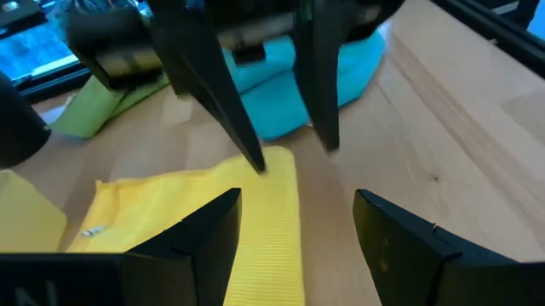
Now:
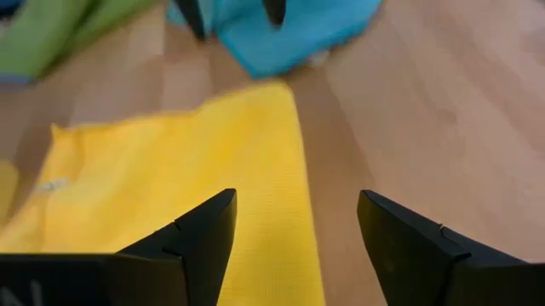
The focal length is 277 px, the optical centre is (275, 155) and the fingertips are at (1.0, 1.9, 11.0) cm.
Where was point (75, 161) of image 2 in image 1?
[111, 209]
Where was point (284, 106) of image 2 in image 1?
[285, 165]
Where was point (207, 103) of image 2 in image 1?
[222, 164]
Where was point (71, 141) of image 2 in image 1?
[110, 193]
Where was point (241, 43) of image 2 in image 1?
[255, 110]
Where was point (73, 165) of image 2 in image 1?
[110, 213]
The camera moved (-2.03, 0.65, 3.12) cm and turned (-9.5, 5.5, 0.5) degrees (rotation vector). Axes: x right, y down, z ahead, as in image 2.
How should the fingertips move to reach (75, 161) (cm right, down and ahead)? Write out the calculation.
In image 1: (111, 209)
Lens distortion: small
With the camera's turn undone = (111, 209) rotated by (9.5, -5.5, -0.5) degrees = (77, 166)
Parallax in y = 166 − 161 = 5 px, too small to triangulate
Depth by eye ≈ 20.4 cm
Right of the camera ≈ -14.9 cm
Down from the camera ≈ 0.4 cm
Offset = (right, down, depth) − fingertips = (-14.9, 0.4, 20.4) − (1.0, 1.9, 11.0) = (-15.9, -1.5, 9.4) cm
Between the fingers? no
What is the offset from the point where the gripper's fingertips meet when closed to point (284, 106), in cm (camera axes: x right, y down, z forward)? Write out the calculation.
In image 1: (285, 165)
Lens distortion: small
With the camera's turn undone = (285, 165) rotated by (9.5, -5.5, -0.5) degrees = (258, 119)
Parallax in x = 258 − 284 = -26 px
Pixels from centre = 258 − 275 = -17 px
Depth = (focal length × move right − pixels from centre × move ahead) / parallax = (277 × (-2.03) − (-17) × 3.12) / (-26) = (-562.31 − (-53.04)) / (-26) = -509.27 / (-26) = 19.6 cm
Right of the camera = (x − centre x) × depth / focal length = (284 − 275) × 19.6 / 277 = 0.6 cm
Down from the camera = (y − centre y) × depth / focal length = (106 − 155) × 19.6 / 277 = -3.5 cm
Offset = (right, down, depth) − fingertips = (0.6, -3.5, 19.6) − (1.0, 1.9, 11.0) = (-0.4, -5.4, 8.6) cm
Between the fingers? no
